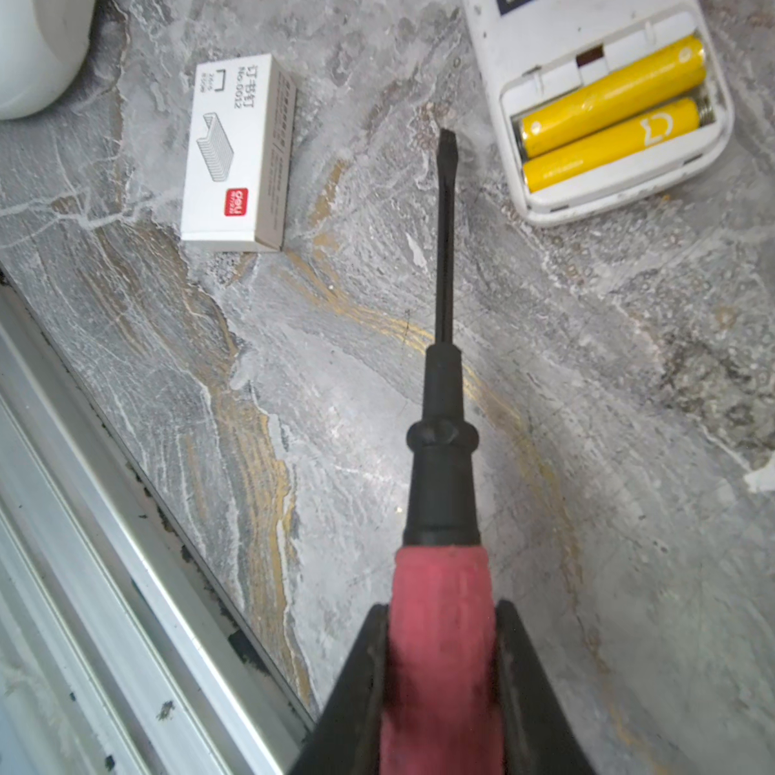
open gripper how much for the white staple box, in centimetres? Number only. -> 3.3
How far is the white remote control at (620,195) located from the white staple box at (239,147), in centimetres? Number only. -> 11.8
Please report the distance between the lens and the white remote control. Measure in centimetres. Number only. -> 11.5
